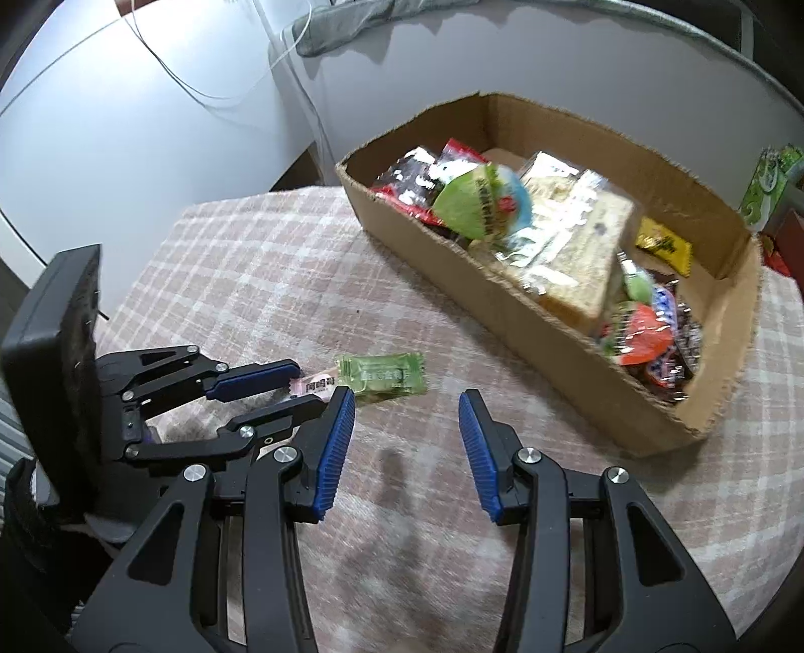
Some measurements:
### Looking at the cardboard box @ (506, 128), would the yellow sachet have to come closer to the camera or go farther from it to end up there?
Farther.

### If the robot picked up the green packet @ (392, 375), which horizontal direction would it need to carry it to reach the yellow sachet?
Right.

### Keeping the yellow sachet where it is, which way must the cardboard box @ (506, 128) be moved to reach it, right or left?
Right.

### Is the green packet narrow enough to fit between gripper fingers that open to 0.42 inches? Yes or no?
No.

